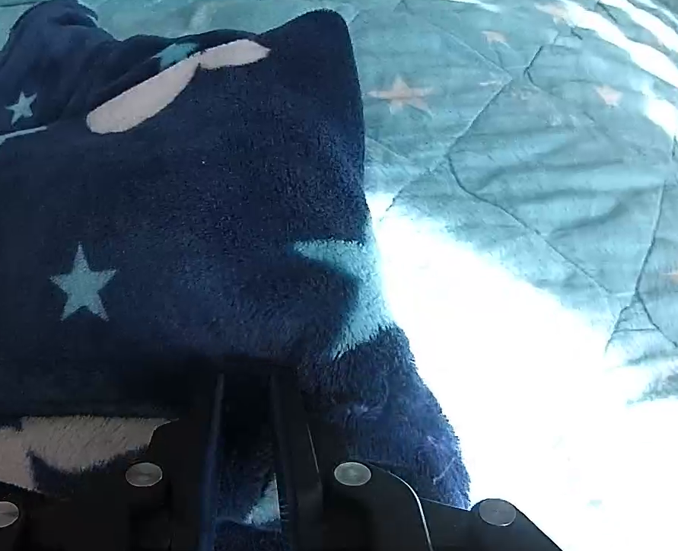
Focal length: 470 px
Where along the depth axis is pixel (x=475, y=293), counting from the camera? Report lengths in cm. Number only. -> 15.5
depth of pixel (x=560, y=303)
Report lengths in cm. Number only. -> 15.2
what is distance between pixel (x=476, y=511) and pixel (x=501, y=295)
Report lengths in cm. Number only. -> 9.0
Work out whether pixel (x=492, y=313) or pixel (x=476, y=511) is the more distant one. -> pixel (x=492, y=313)
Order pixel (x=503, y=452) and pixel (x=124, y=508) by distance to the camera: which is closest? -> pixel (x=124, y=508)
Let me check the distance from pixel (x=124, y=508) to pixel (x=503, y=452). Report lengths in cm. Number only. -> 10.5
